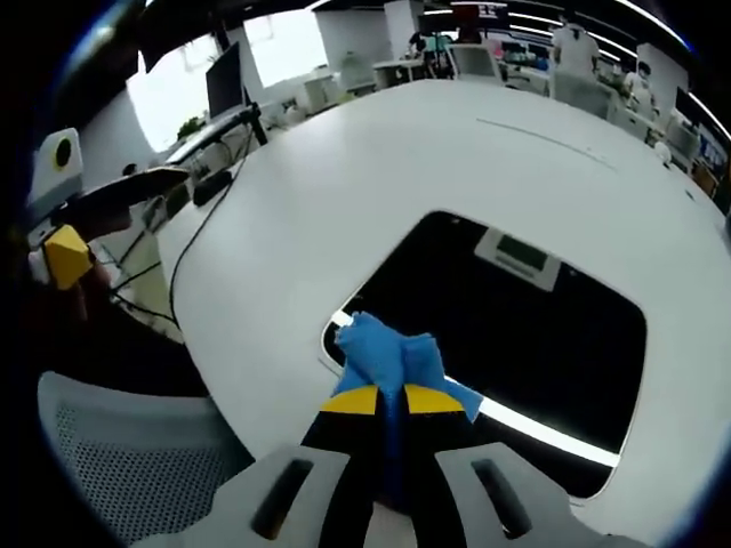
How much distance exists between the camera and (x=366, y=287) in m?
0.17

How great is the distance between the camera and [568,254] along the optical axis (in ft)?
0.54

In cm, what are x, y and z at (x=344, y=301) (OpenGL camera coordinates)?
(-2.6, -1.6, -17.6)

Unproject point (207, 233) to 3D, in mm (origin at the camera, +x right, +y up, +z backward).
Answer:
(-260, 70, -291)

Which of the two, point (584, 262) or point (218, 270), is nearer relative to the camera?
point (584, 262)

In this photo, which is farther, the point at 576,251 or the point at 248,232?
the point at 248,232

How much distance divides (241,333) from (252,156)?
0.48m

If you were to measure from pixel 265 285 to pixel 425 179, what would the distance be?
0.20 meters

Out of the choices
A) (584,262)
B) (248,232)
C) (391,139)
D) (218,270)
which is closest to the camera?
(584,262)

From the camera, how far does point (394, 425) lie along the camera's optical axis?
0.293ft

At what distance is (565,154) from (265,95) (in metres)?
5.05

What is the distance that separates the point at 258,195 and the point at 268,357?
26.2cm

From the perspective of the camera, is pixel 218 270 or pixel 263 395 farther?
pixel 218 270

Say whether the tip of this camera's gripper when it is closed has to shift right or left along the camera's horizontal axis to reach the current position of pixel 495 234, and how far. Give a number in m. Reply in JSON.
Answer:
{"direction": "right", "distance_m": 0.085}

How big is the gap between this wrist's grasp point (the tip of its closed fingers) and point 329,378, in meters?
0.05

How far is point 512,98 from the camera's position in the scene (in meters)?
0.51

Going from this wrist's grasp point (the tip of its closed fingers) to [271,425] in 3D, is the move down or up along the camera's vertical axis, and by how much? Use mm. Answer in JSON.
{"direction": "down", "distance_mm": 42}

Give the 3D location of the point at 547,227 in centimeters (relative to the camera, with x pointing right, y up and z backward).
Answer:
(15.9, 4.9, -18.4)

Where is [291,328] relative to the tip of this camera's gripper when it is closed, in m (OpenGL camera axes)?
(-0.077, 0.019, -0.043)

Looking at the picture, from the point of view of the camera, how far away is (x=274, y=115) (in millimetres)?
3594

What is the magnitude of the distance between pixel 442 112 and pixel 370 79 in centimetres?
322.1

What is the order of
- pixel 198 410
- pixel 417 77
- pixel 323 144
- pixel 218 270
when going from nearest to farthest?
pixel 198 410 → pixel 218 270 → pixel 323 144 → pixel 417 77

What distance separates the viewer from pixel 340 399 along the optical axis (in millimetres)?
89

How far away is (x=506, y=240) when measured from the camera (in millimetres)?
177

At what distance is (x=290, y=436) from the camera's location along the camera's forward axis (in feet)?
0.40

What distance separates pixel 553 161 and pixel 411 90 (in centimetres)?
61.1

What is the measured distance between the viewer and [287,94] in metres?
3.41
